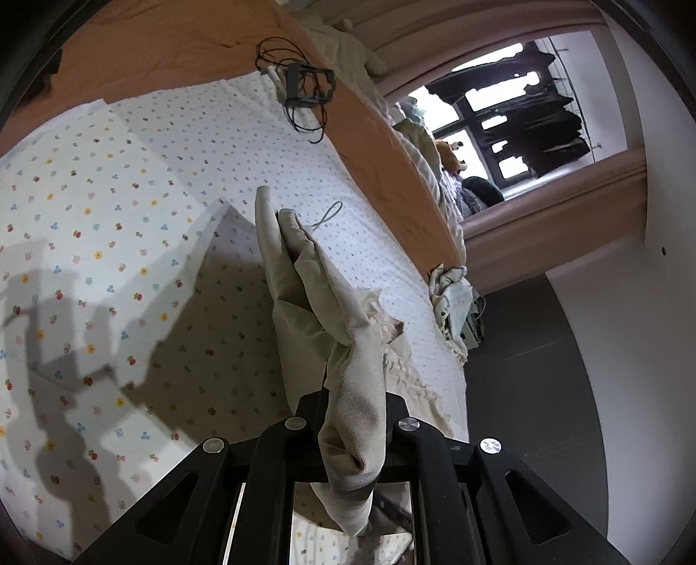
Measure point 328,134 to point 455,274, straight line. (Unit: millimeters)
690 mm.

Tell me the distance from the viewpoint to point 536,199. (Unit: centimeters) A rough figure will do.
124 cm.

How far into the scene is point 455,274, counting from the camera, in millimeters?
984 mm.

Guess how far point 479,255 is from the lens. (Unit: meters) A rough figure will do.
1.66 m.

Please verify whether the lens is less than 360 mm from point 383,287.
No.

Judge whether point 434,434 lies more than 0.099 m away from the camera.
No.

